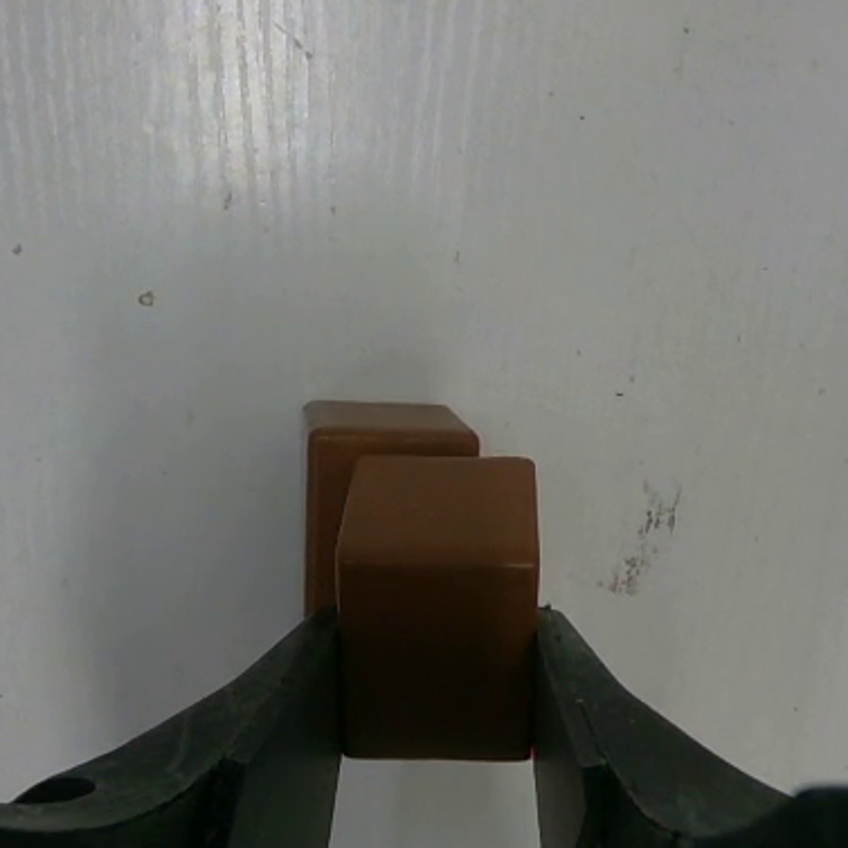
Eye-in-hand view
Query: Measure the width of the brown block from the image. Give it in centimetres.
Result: 2.9 centimetres
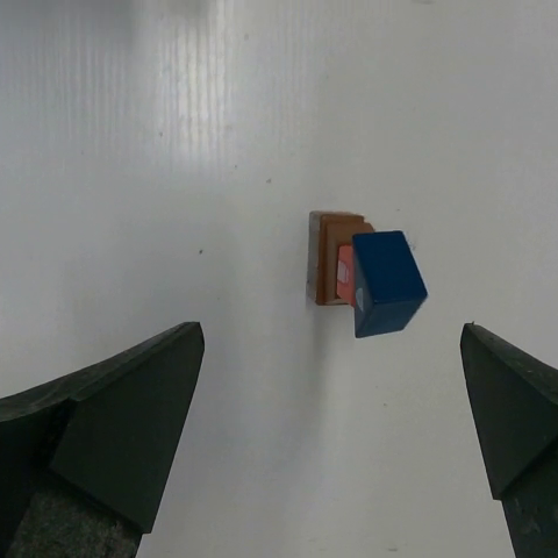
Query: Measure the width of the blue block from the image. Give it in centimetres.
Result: 3.4 centimetres
